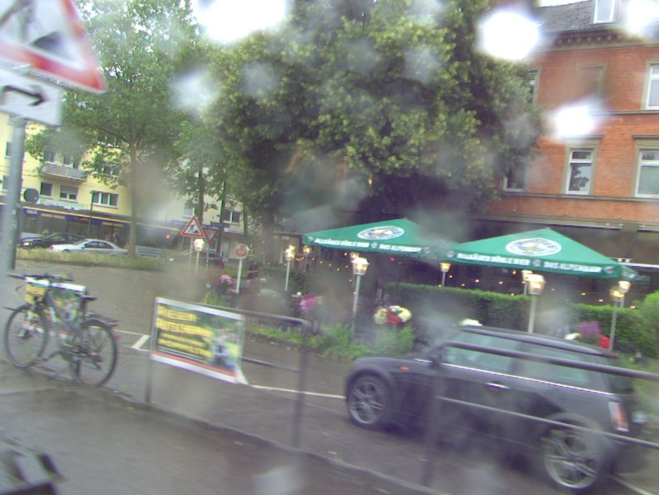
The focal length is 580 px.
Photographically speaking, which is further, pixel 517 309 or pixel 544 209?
pixel 544 209

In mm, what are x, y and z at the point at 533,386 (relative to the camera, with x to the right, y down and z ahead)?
(2093, 1370, 5674)

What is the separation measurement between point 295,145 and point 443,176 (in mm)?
4902

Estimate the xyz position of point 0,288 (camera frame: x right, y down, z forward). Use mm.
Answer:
(-4191, 525, 7926)

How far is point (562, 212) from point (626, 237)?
3.20 metres

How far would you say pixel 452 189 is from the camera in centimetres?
1901

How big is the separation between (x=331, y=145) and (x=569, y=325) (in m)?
8.98

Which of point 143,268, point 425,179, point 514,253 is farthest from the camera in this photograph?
point 143,268

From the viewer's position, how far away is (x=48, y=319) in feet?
23.3

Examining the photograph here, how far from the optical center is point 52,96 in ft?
10.7

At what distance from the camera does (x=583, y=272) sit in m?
11.6

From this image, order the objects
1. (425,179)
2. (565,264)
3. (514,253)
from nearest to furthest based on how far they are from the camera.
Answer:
(565,264) < (514,253) < (425,179)

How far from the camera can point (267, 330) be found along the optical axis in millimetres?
15189

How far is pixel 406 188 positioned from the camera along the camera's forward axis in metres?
20.6

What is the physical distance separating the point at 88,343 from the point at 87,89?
3.78 m

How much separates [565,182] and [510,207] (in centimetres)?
261

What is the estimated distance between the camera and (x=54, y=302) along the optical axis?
7008mm

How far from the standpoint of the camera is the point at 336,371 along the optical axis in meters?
13.1

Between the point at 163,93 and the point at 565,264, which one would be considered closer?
the point at 163,93

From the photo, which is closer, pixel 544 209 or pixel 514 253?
pixel 514 253

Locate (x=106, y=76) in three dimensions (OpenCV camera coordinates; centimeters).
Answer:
(-121, -90, 339)

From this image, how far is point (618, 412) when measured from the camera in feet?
17.2

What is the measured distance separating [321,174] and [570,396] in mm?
13914
